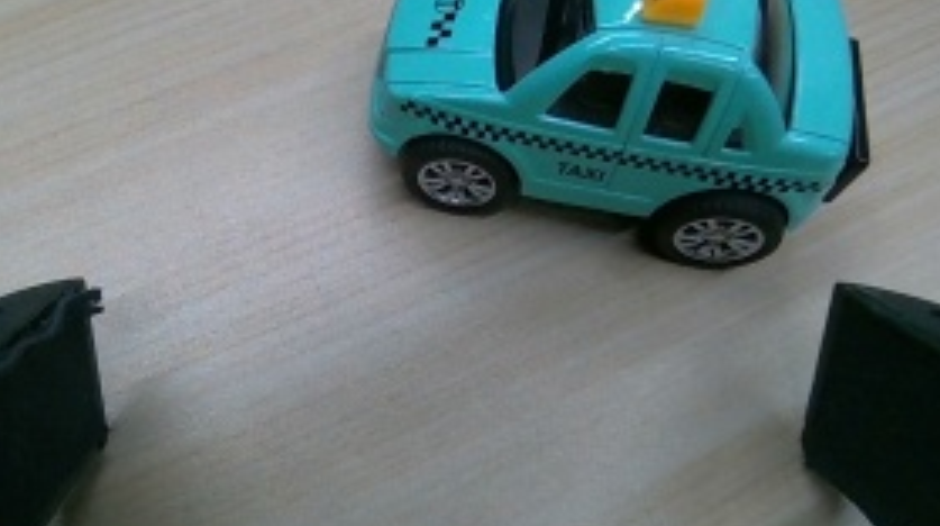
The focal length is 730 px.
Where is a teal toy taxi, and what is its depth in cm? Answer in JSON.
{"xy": [618, 62], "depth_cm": 8.7}
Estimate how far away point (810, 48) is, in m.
0.095
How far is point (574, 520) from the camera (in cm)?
9.5
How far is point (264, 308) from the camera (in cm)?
10.8
